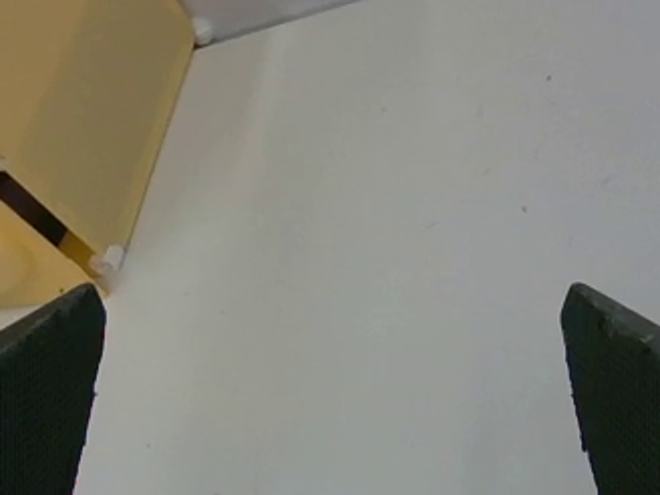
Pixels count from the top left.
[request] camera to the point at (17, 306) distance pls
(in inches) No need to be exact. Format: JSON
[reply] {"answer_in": 31}
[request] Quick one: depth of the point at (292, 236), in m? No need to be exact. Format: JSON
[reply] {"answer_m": 0.69}
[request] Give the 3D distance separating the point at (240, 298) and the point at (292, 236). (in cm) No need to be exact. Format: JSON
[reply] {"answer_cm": 7}
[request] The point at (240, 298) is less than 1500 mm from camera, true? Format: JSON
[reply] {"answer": true}
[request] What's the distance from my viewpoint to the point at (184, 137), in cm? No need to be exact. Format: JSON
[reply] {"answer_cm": 84}
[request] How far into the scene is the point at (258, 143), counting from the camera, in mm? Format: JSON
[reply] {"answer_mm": 782}
